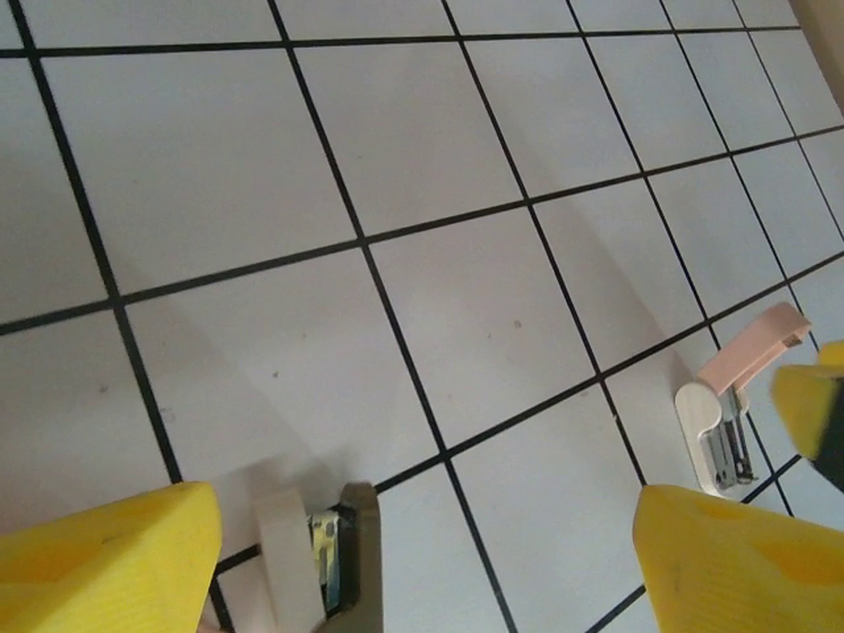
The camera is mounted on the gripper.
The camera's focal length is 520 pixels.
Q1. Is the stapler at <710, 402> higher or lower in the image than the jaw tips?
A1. Higher

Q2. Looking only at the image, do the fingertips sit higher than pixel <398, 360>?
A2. No

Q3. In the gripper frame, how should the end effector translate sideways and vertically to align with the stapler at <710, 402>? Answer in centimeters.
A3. 15.0 centimeters to the right, then 8.8 centimeters down

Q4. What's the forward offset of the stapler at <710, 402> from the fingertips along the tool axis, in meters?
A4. About 0.156 meters

